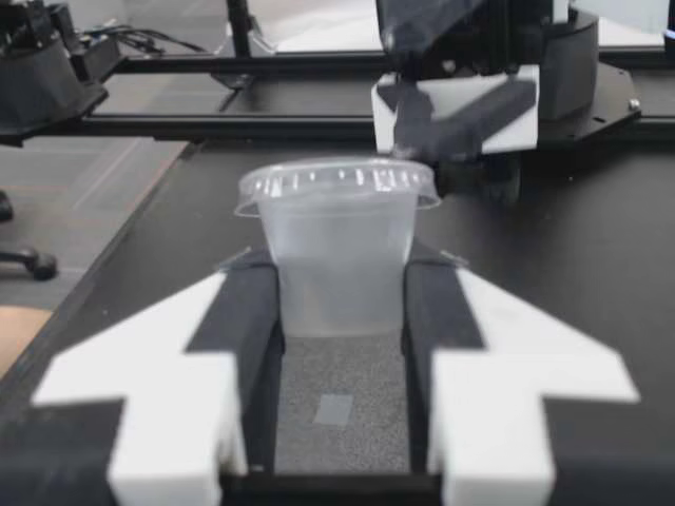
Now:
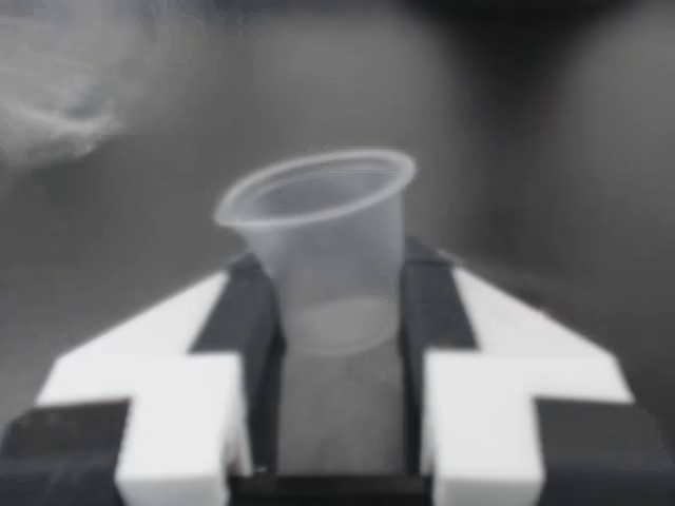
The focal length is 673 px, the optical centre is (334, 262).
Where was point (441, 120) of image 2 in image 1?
[450, 245]
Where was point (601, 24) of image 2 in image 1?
[592, 163]
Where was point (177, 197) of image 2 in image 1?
hidden
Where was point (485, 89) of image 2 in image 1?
[489, 217]
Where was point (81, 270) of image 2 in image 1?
hidden
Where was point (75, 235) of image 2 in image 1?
hidden
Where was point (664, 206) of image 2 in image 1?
[644, 329]
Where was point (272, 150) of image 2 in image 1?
hidden
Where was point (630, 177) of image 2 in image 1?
[614, 302]
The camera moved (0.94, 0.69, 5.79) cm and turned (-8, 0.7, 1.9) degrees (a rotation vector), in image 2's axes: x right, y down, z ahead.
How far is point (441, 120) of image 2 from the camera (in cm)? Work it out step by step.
In image 1: (450, 245)
Lens distortion: small
With the camera's turn undone = (450, 245) rotated by (8, -0.7, -1.9) degrees = (441, 146)
Disparity in y = 146 - 120 = 26 px
Pixels from centre = 146 - 262 = -116 px
Depth = (focal length * move down - pixels from centre * move ahead) / disparity = (673 * 0.69 - (-116) * 5.79) / 26 = (464.37 - (-671.64)) / 26 = 1136.01 / 26 = 43.7 cm
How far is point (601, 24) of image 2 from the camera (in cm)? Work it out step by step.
In image 1: (592, 163)
Lens distortion: small
With the camera's turn undone = (592, 163) rotated by (8, -0.7, -1.9) degrees = (586, 56)
Disparity in y = 56 - 24 = 32 px
Pixels from centre = 56 - 262 = -206 px
Depth = (focal length * move down - pixels from centre * move ahead) / disparity = (673 * 0.69 - (-206) * 5.79) / 32 = (464.37 - (-1192.74)) / 32 = 1657.11 / 32 = 51.8 cm
